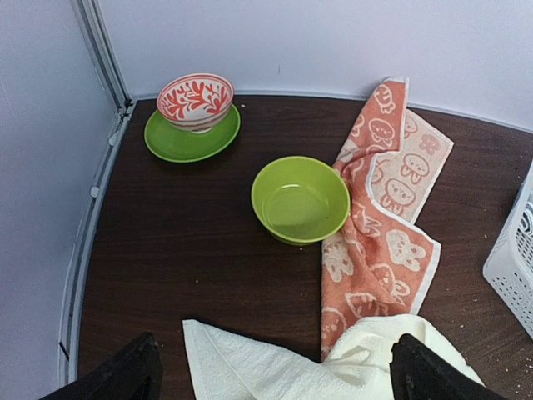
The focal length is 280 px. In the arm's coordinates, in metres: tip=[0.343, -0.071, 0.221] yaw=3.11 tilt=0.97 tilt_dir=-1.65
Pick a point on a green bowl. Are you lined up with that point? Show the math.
Green bowl: pixel (301, 197)
Going straight down, the gripper lands at: (263, 358)
Offset right in the picture ≈ 0.044 m
Offset up in the picture ≈ 0.193 m
Picture right, in the arm's axes = (cos(yaw), sin(yaw)) = (cos(3.11), sin(3.11)) = (-1.000, 0.032)
Picture up, in the arm's axes = (-sin(yaw), cos(yaw)) = (-0.032, -1.000)
Move = offset right · picture right + offset up · picture up = 0.044 · (-1.000, 0.032) + 0.193 · (-0.032, -1.000) = (-0.050, -0.192) m
Target = tip + move = (0.343, -0.071) + (-0.050, -0.192) = (0.293, -0.263) m
Distance to move = √((-0.050)² + (-0.192)²) = 0.198 m
Lined up (within 0.02 m)? 0.198 ≥ 0.02, so no
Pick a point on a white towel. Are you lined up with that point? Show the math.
White towel: pixel (236, 367)
Going straight down, the gripper lands at: (263, 358)
Offset right in the picture ≈ -0.027 m
Offset up in the picture ≈ -0.010 m
Picture right, in the arm's axes = (cos(yaw), sin(yaw)) = (cos(3.11), sin(3.11)) = (-1.000, 0.032)
Picture up, in the arm's axes = (-sin(yaw), cos(yaw)) = (-0.032, -1.000)
Move = offset right · picture right + offset up · picture up = -0.027 · (-1.000, 0.032) + (-0.010) · (-0.032, -1.000) = (0.027, 0.009) m
Target = tip + move = (0.343, -0.071) + (0.027, 0.009) = (0.370, -0.062) m
Distance to move = √(0.027² + 0.009²) = 0.028 m
Lined up (within 0.02 m)? 0.028 ≥ 0.02, so no
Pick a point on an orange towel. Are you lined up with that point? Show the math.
Orange towel: pixel (380, 262)
Going straight down, the gripper lands at: (263, 358)
Offset right in the picture ≈ 0.140 m
Offset up in the picture ≈ 0.109 m
Picture right, in the arm's axes = (cos(yaw), sin(yaw)) = (cos(3.11), sin(3.11)) = (-1.000, 0.032)
Picture up, in the arm's axes = (-sin(yaw), cos(yaw)) = (-0.032, -1.000)
Move = offset right · picture right + offset up · picture up = 0.140 · (-1.000, 0.032) + 0.109 · (-0.032, -1.000) = (-0.143, -0.105) m
Target = tip + move = (0.343, -0.071) + (-0.143, -0.105) = (0.200, -0.176) m
Distance to move = √((-0.143)² + (-0.105)²) = 0.177 m
Lined up (within 0.02 m)? 0.177 ≥ 0.02, so no
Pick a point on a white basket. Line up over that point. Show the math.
White basket: pixel (508, 268)
Going straight down, the gripper lands at: (263, 358)
Offset right in the picture ≈ 0.309 m
Offset up in the picture ≈ 0.073 m
Picture right, in the arm's axes = (cos(yaw), sin(yaw)) = (cos(3.11), sin(3.11)) = (-1.000, 0.032)
Picture up, in the arm's axes = (-sin(yaw), cos(yaw)) = (-0.032, -1.000)
Move = offset right · picture right + offset up · picture up = 0.309 · (-1.000, 0.032) + 0.073 · (-0.032, -1.000) = (-0.311, -0.063) m
Target = tip + move = (0.343, -0.071) + (-0.311, -0.063) = (0.032, -0.134) m
Distance to move = √((-0.311)² + (-0.063)²) = 0.317 m
Already lined up (within 0.02 m)? 0.317 ≥ 0.02, so no
